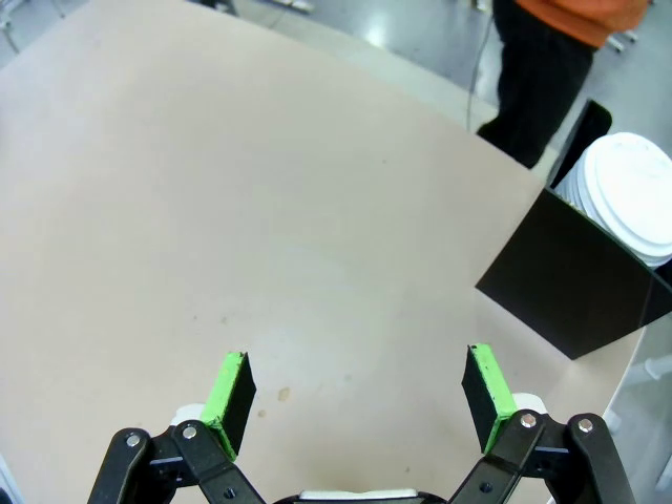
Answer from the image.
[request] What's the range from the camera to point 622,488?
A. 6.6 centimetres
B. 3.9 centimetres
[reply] A
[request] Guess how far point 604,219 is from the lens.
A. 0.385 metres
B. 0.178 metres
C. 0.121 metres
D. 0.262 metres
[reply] B
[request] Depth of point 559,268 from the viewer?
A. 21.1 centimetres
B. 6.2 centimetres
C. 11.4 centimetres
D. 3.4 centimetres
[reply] A
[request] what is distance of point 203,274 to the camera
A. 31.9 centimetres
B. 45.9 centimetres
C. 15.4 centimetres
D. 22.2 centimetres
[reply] A
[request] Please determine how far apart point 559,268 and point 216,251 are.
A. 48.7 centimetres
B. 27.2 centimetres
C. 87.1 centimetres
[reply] B
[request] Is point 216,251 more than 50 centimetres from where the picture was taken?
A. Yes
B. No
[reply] B
